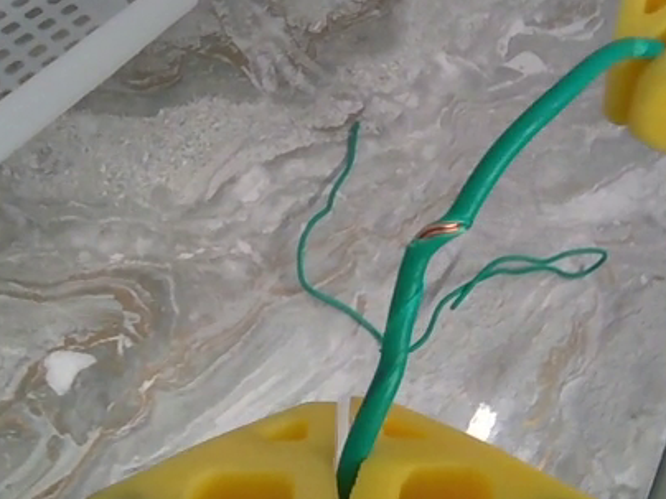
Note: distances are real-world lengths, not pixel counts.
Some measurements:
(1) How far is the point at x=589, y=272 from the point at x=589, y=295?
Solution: About 1.6cm.
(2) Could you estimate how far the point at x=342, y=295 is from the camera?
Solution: About 35.5cm.
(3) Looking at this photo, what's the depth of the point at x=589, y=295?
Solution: About 41.0cm.
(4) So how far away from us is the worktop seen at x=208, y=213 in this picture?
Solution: About 34.4cm.
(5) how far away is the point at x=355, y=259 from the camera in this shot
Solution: About 36.4cm.
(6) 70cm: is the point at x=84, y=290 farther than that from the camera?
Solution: No.
